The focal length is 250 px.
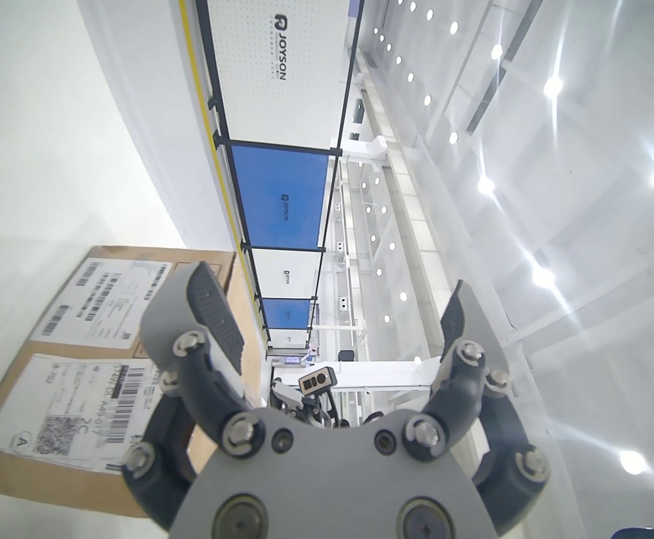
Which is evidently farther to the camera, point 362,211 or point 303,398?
point 362,211

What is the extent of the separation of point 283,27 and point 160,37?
31.07 inches

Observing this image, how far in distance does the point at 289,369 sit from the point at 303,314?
6.818ft

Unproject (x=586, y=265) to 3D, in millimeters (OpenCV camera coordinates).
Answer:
(3146, -54, 2831)

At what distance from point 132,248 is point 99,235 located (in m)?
0.046

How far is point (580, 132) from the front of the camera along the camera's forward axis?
272.9cm

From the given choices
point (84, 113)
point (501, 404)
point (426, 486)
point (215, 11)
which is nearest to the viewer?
point (426, 486)

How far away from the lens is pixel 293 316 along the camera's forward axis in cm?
485.7

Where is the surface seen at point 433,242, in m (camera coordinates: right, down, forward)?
(2.230, -0.607, 5.493)

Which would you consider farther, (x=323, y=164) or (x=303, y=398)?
(x=323, y=164)

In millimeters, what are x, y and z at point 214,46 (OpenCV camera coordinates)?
(-852, -1583, 1618)

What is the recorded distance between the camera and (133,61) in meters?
1.047

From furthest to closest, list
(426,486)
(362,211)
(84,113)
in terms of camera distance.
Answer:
(362,211), (84,113), (426,486)

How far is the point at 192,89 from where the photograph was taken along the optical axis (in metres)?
1.634

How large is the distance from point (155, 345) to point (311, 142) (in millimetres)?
2441

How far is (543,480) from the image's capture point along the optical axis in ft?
0.183

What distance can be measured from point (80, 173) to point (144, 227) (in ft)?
0.390

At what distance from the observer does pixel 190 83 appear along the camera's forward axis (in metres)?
1.603

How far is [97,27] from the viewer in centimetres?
81.3

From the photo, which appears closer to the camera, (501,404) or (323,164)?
(501,404)

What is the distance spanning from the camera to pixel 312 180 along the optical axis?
2.524 metres

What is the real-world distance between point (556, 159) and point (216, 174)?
420.8 centimetres

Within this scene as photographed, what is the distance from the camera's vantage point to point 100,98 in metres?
0.257
